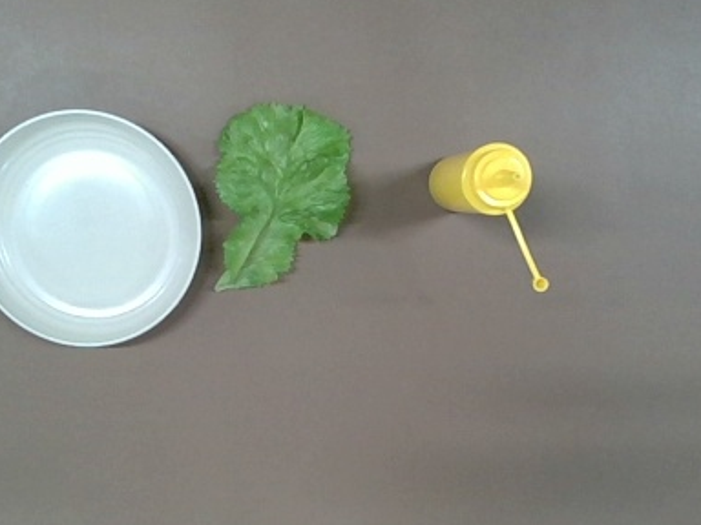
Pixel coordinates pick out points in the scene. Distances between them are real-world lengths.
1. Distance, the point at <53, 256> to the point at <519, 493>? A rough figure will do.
Between the point at <53, 256> and the point at <519, 493>, the distance is 19 inches.
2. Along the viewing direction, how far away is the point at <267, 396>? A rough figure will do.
The depth at the point at <267, 396> is 25 inches.
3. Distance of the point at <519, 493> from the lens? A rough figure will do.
The range from the camera to the point at <519, 493> is 26 inches.
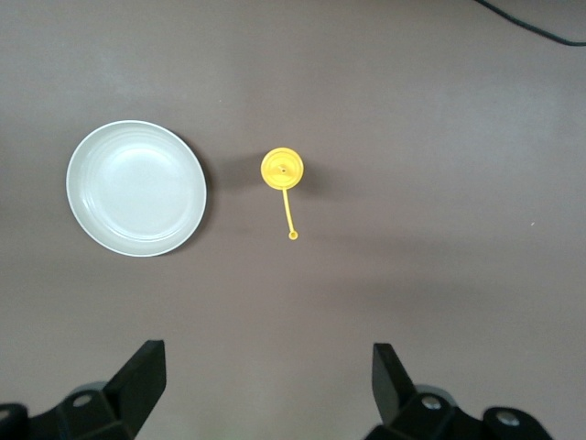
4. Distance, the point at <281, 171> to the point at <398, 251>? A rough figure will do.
Between the point at <281, 171> and the point at <398, 251>, the distance is 11 inches.
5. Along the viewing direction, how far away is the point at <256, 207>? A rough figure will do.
The depth at the point at <256, 207> is 22 inches.
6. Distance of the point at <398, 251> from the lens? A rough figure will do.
The range from the camera to the point at <398, 251> is 23 inches.
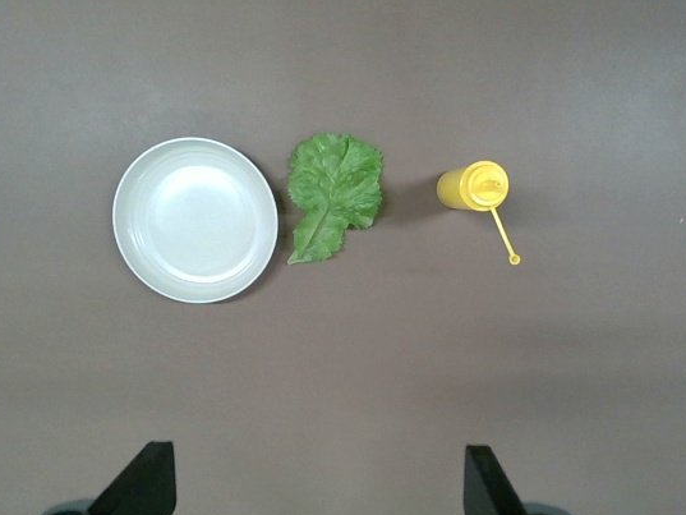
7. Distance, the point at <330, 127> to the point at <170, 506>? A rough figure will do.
Between the point at <330, 127> and the point at <170, 506>, the distance is 20 inches.
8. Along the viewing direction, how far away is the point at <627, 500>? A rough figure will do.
The depth at the point at <627, 500> is 26 inches.
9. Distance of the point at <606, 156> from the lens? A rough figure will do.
The range from the camera to the point at <606, 156> is 24 inches.
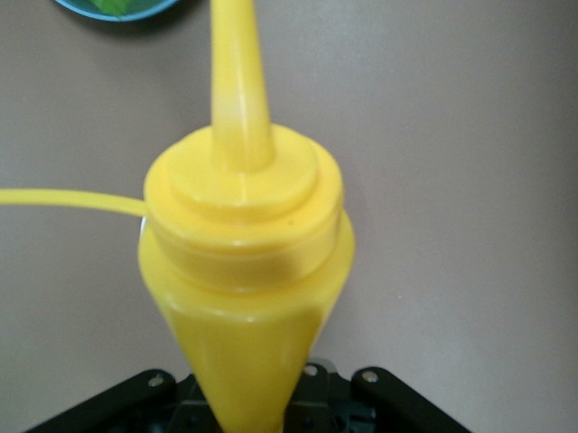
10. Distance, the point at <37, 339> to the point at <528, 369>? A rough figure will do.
Between the point at <37, 339> and the point at <528, 369>, the distance is 22 inches.
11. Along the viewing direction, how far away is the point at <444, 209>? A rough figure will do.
The depth at the point at <444, 209> is 14 inches.
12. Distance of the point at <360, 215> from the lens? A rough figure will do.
The range from the camera to the point at <360, 215> is 14 inches.
